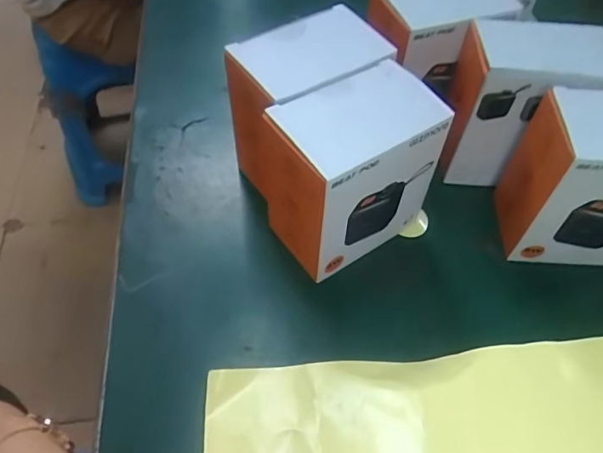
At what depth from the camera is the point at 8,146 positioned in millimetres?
1537

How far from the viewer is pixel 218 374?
31.1cm

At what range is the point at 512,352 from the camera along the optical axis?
0.320 metres

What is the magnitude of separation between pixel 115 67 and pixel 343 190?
3.110 feet

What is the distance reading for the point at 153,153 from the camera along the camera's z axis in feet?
1.443

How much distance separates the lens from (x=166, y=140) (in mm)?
447

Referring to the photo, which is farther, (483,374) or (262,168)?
(262,168)

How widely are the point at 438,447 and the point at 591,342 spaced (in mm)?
133

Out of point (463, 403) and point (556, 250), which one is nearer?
point (463, 403)

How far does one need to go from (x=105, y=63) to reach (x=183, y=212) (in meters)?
0.817

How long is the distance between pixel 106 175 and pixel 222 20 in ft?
2.678

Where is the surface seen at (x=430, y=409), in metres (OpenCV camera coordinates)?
(0.077, 0.109, 0.294)

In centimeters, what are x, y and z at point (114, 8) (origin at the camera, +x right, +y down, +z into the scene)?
(-32.4, -37.9, 88.4)

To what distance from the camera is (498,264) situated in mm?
377

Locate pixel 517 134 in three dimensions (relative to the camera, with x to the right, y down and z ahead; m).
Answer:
(0.162, -0.068, 0.366)

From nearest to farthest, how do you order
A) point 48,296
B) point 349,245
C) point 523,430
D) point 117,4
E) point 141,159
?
point 523,430 → point 349,245 → point 141,159 → point 117,4 → point 48,296

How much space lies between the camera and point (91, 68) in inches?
43.86

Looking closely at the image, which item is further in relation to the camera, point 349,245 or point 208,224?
point 208,224

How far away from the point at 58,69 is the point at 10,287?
53.2 centimetres

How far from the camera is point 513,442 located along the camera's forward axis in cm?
28.9

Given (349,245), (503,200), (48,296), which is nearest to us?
(349,245)

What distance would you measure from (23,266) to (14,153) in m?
0.444

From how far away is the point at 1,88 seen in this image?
66.30 inches
